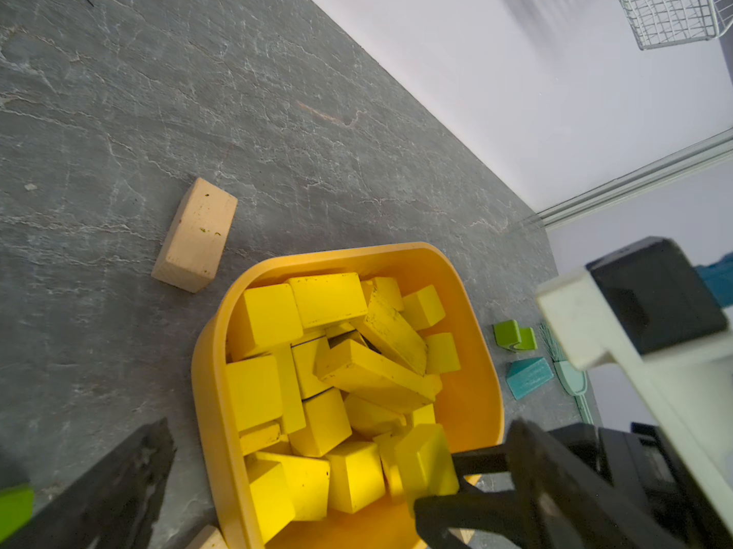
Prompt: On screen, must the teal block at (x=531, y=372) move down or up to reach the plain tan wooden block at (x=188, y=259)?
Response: up

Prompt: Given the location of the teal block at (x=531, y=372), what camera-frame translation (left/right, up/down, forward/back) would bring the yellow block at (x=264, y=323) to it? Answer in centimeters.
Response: right: 29.2 cm, down: 11.2 cm, forward: 26.0 cm

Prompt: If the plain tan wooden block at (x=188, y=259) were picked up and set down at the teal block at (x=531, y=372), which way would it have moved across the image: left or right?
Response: right

